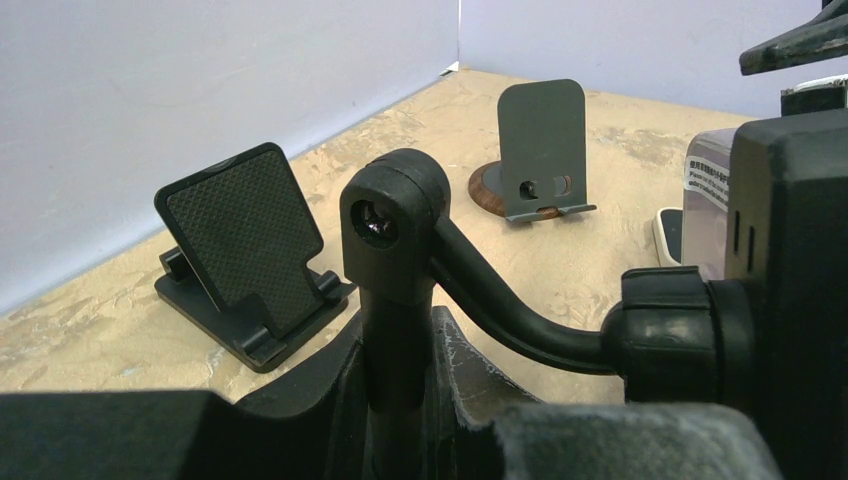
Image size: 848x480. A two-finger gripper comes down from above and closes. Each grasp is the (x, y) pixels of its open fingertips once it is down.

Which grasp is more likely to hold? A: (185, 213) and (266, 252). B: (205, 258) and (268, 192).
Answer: A

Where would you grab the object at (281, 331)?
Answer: [[158, 267], [300, 181]]

